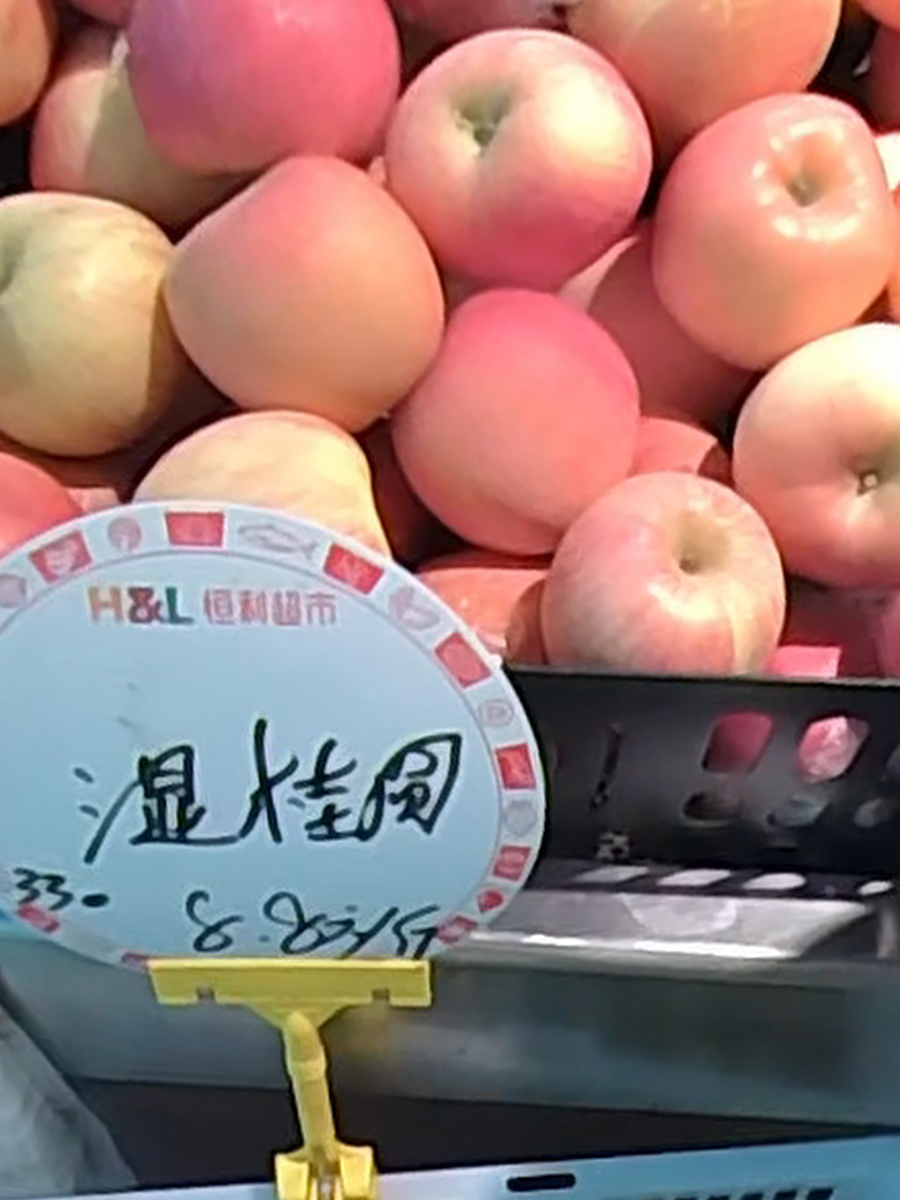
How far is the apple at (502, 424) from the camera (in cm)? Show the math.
Opposite edges: (582, 310), (456, 536)
Real span: about 7.8 cm
Apparent span = sqrt((582 - 456)^2 + (536 - 310)^2) = 259 px
Focal length: about 1440 px
Depth = focal length * real span / apparent span = 1440 * 7.8 / 259 = 43.4 cm
